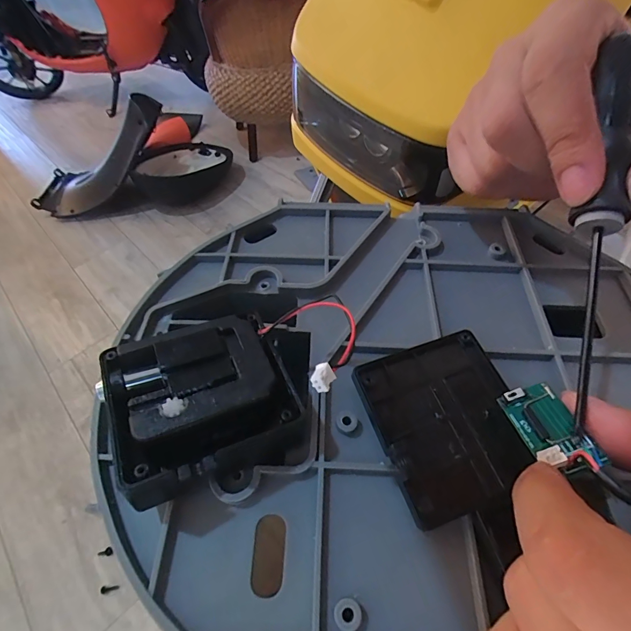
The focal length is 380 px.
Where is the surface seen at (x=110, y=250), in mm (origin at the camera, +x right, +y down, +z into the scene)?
(-684, -218, 1264)

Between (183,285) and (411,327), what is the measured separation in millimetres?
111

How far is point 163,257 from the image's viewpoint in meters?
1.218

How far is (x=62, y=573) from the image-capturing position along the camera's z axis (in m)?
0.698

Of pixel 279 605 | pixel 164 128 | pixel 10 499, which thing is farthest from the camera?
pixel 164 128

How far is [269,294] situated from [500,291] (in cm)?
11.5

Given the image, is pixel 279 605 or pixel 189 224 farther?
pixel 189 224

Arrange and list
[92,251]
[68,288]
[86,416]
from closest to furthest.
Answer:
[86,416]
[68,288]
[92,251]

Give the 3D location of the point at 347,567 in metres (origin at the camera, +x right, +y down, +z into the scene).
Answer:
(0.010, 0.081, 0.122)

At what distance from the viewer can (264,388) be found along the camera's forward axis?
5.12 inches

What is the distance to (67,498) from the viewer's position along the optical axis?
78.4cm

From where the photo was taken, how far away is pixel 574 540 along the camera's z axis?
0.256 ft

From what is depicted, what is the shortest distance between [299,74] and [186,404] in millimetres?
452

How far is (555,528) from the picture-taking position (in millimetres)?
82

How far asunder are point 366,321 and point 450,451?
65 mm

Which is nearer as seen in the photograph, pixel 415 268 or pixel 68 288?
pixel 415 268

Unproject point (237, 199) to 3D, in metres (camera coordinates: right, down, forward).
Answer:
(-0.290, -0.432, 1.406)

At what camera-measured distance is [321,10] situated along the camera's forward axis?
1.259 feet

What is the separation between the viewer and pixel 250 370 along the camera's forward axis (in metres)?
0.134

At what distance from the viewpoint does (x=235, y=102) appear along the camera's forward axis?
1.306 m

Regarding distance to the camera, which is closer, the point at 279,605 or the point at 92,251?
the point at 279,605

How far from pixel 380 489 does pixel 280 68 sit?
4.801ft

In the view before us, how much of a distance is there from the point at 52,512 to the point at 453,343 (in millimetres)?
925
